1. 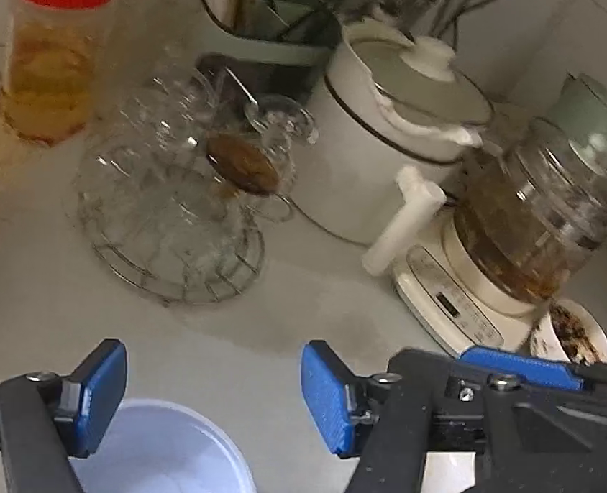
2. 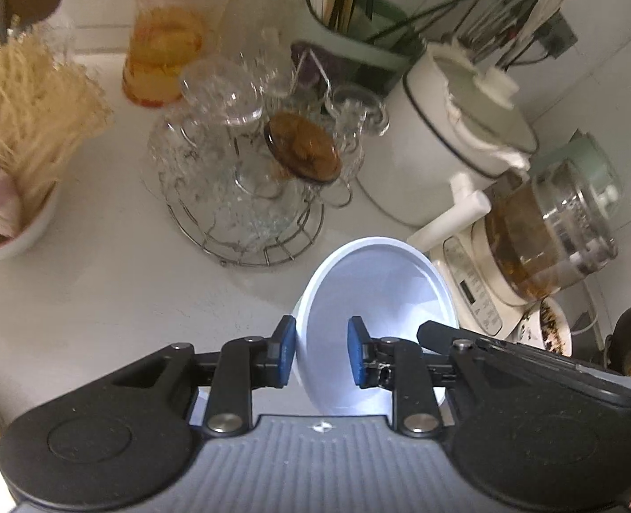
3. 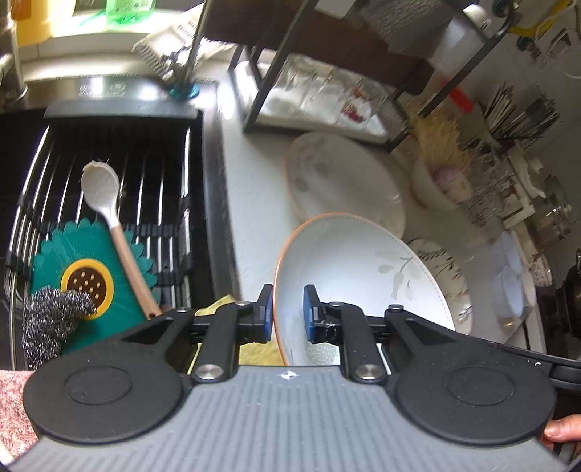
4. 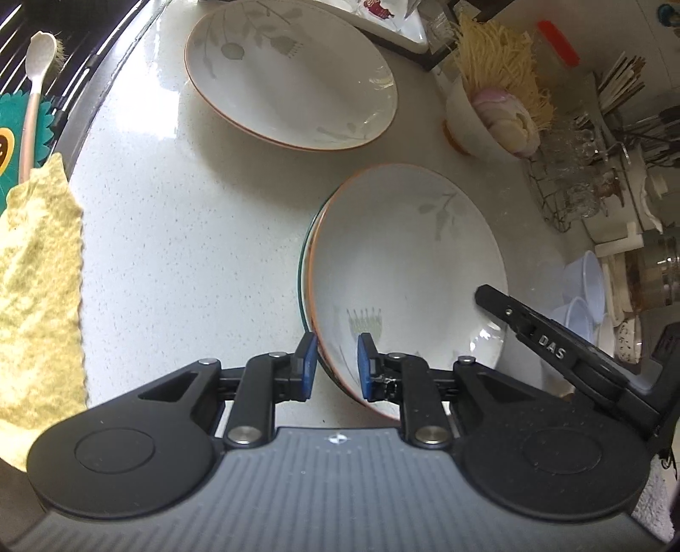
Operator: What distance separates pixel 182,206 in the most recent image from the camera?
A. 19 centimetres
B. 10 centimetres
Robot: A.
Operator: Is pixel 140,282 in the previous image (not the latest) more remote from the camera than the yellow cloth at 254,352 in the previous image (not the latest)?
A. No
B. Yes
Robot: B.
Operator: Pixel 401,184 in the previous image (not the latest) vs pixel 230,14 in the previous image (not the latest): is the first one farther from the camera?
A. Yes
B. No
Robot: A.
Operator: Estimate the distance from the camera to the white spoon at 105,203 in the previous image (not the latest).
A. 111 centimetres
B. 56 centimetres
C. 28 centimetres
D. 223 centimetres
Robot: C.
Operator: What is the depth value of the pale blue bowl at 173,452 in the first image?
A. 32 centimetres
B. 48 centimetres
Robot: A.
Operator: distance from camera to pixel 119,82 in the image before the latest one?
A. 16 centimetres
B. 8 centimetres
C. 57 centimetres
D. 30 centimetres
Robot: D.
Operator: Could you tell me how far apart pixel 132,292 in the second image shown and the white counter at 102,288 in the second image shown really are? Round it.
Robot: 3 centimetres
